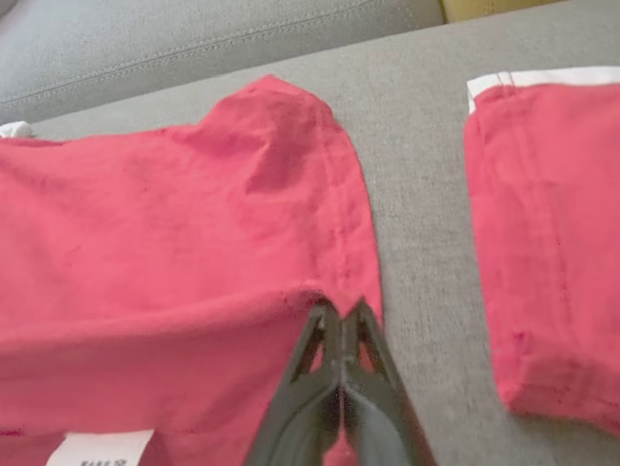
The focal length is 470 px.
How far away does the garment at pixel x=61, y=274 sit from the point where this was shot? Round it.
23cm
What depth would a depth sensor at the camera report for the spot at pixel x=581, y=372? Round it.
11cm
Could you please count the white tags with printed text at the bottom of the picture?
One
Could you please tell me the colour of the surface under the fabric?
Grey
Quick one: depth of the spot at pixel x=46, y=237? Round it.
25cm
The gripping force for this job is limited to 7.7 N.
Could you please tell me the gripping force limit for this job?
The gripping force limit is 7.7 N.
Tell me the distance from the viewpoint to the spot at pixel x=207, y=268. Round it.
21cm
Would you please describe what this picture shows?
A dark gripper reaches towards the edge of folded pinkish-red fabric on a grey upholstered surface, with another piece of similar fabric to the right.
